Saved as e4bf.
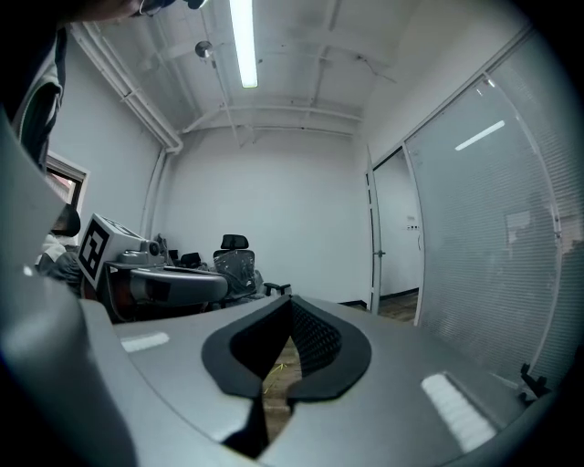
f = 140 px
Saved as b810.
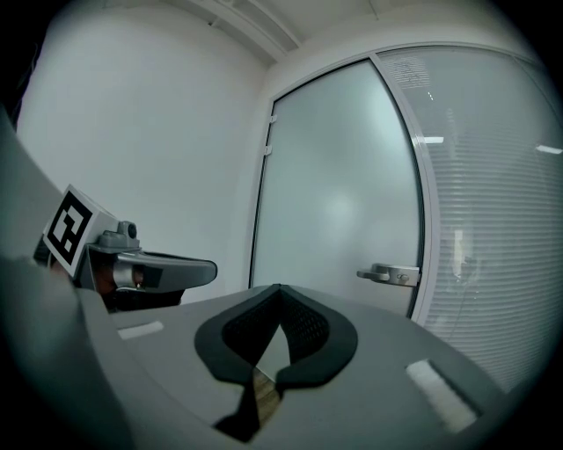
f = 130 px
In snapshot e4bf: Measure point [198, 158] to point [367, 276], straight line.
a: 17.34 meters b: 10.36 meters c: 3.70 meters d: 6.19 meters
c: 3.70 meters
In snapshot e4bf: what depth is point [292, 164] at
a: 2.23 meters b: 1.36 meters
a: 2.23 meters
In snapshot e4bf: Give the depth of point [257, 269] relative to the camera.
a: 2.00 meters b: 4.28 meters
a: 2.00 meters
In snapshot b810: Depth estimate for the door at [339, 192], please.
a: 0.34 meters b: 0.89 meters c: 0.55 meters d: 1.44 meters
c: 0.55 meters
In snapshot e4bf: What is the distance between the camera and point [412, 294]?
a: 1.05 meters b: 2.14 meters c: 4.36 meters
b: 2.14 meters
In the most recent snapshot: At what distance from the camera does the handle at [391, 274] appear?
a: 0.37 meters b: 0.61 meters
a: 0.37 meters
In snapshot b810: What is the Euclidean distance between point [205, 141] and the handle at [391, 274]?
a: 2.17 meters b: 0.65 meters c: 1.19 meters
c: 1.19 meters
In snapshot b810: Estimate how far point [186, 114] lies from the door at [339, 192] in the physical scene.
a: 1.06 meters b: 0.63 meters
a: 1.06 meters
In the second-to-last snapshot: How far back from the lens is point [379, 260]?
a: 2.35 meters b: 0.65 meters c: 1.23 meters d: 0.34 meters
c: 1.23 meters
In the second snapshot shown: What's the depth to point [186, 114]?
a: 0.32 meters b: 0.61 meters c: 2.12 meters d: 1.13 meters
b: 0.61 meters
